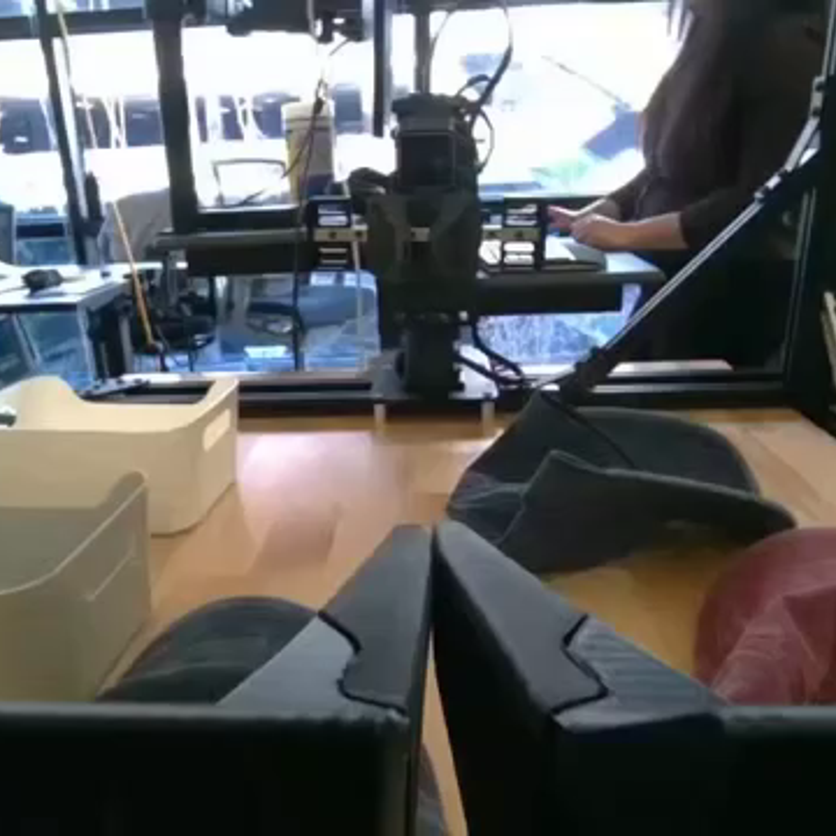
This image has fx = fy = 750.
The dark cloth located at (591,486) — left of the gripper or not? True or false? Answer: false
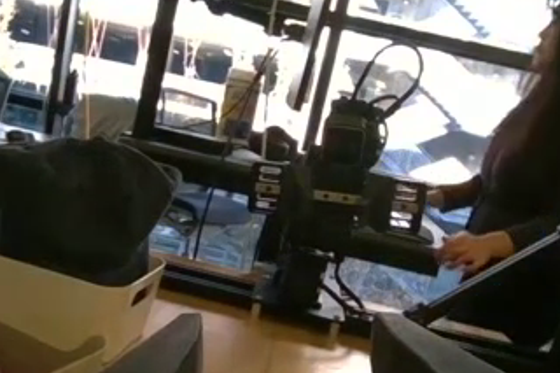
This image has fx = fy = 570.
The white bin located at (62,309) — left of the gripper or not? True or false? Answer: true
